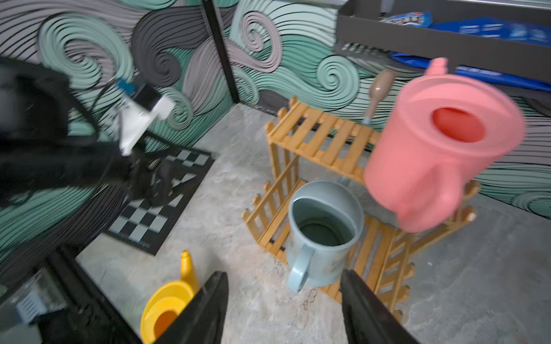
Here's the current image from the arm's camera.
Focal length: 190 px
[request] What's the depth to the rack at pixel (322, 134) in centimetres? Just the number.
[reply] 32.5
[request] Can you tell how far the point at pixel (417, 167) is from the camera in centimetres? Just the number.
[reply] 17.4
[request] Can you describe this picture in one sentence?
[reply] A wooden rack holding a pink mug and a grey-blue mug stands on a grey surface, with a yellow mug and a checkered board nearby and a swirl-patterned backdrop behind.
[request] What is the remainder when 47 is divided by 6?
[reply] 5
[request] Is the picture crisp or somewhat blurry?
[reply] Somewhat blurry
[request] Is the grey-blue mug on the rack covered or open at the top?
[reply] Open at the top
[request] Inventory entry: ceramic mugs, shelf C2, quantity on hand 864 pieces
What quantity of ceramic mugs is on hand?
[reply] 864 pieces
